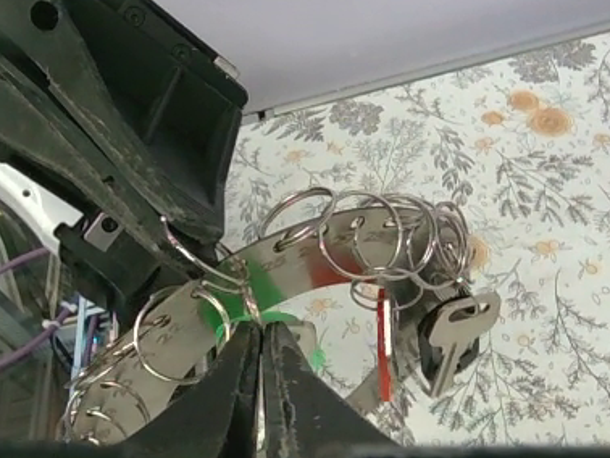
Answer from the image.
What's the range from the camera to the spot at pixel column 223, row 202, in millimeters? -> 161
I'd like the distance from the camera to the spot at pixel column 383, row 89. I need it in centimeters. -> 72.6
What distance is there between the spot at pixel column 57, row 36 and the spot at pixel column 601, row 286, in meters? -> 0.481
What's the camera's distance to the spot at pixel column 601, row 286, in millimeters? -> 523
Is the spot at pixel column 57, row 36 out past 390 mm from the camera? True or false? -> False
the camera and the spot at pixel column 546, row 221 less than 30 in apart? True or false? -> True
